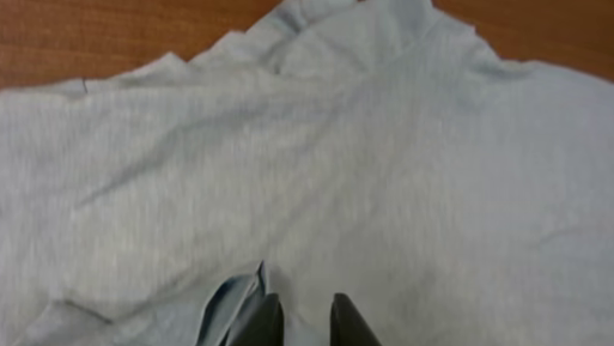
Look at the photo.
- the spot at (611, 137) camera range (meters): 0.282
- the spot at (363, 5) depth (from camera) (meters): 0.227
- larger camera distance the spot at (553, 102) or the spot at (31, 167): spot at (553, 102)
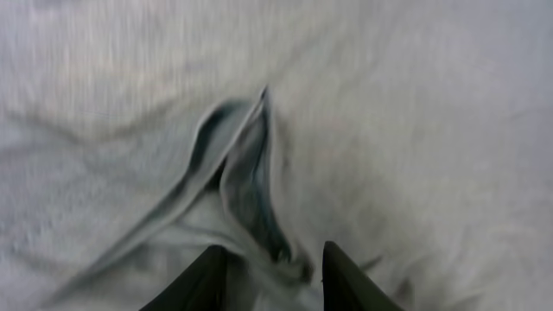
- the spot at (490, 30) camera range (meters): 0.175
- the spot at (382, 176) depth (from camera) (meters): 0.135
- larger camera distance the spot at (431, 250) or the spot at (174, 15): spot at (431, 250)
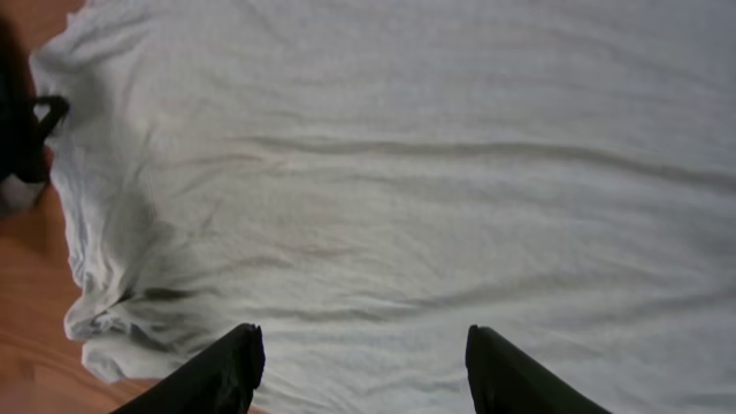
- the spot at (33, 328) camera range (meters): 0.532
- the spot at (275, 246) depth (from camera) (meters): 0.325
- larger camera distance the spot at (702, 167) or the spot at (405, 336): spot at (405, 336)
